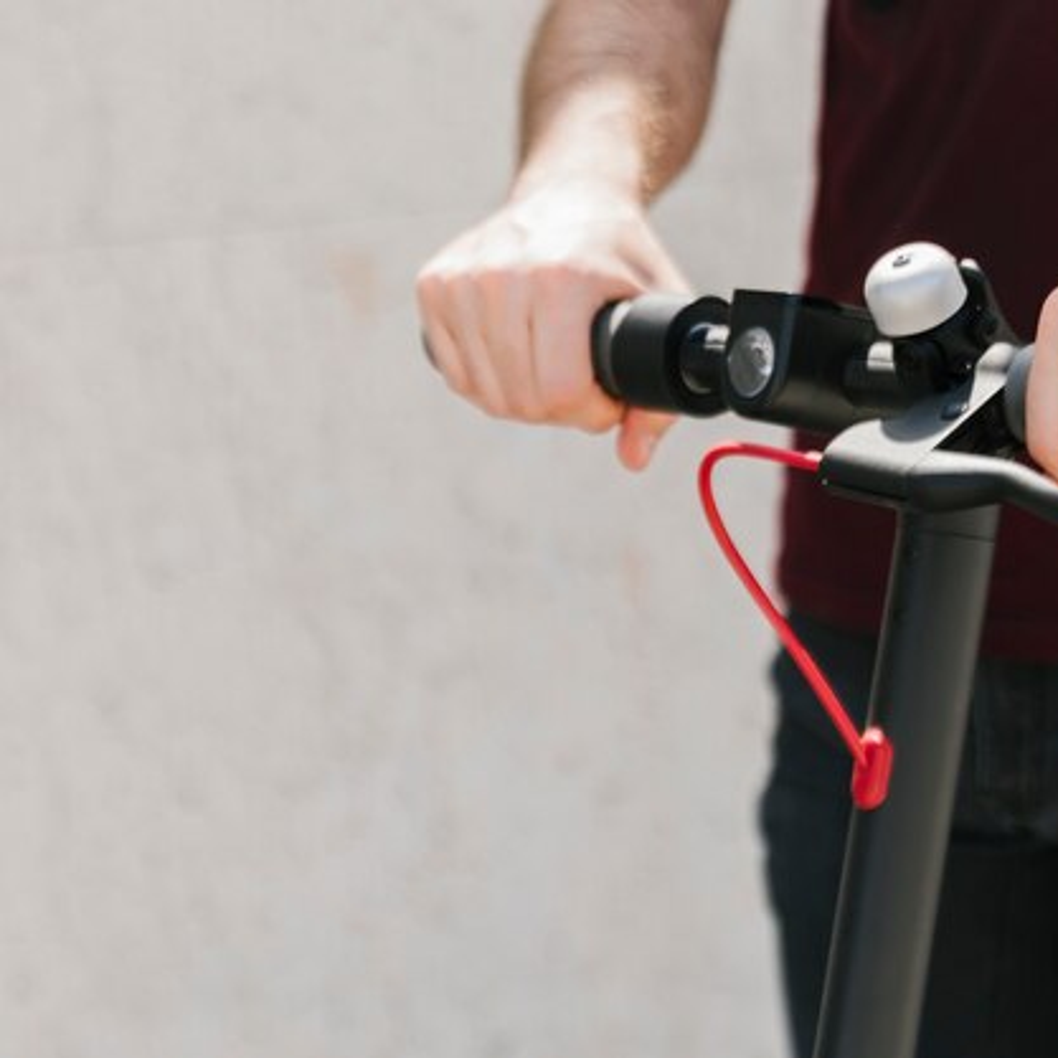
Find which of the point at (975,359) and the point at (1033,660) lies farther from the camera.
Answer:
The point at (1033,660) is further away.
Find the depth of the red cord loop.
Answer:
It's about 1.30 m away.
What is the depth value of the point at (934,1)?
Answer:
Approximately 1.62 m.
